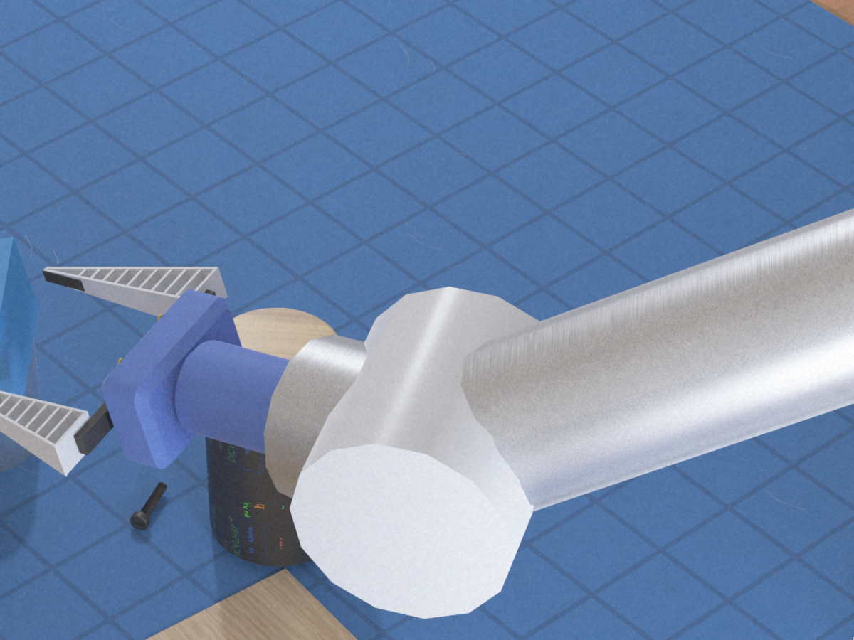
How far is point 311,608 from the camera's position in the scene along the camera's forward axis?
186.8cm

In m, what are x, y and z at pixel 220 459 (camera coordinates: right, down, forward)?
(-0.114, 0.077, 1.850)

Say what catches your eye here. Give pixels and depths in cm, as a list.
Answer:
- bolt (143,515): 191.1 cm

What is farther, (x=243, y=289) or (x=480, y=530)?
(x=243, y=289)

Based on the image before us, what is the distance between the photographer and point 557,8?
2.317 metres

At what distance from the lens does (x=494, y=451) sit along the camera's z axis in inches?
58.87

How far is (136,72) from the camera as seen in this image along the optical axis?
2259mm

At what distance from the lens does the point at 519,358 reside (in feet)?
4.925

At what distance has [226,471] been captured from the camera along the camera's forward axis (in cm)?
185.2

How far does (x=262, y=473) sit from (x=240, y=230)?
32.4cm

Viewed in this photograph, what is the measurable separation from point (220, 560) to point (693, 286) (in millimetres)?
508

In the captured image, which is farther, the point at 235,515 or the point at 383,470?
the point at 235,515

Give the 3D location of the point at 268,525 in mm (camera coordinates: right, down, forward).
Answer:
(-88, 115, 1864)

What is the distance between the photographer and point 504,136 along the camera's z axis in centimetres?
220.5

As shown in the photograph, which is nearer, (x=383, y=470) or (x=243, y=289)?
(x=383, y=470)

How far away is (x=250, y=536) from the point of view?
6.147ft

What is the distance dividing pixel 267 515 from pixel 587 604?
0.186 meters

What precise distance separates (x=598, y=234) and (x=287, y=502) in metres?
0.365
